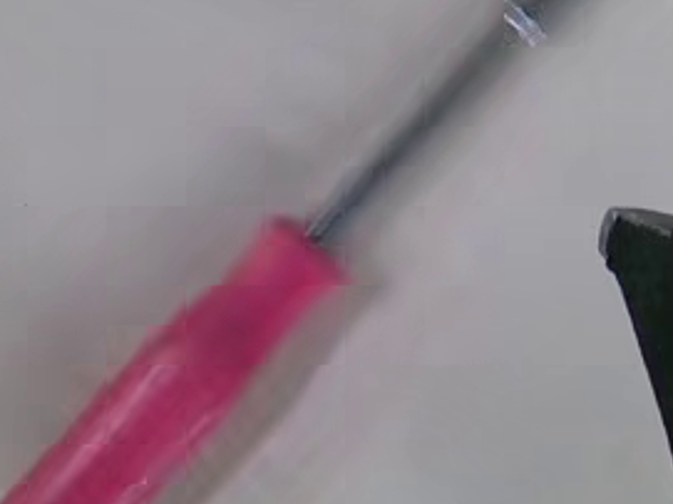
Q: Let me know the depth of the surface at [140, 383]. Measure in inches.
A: About 7.1 in.
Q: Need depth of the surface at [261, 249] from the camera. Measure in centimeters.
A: About 18.3 cm.
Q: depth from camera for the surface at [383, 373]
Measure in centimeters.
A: About 19.0 cm.
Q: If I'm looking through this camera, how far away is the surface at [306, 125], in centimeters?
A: About 18.8 cm.
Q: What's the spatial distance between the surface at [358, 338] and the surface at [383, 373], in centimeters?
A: About 0.8 cm.
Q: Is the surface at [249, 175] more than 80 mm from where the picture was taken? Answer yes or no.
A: Yes.
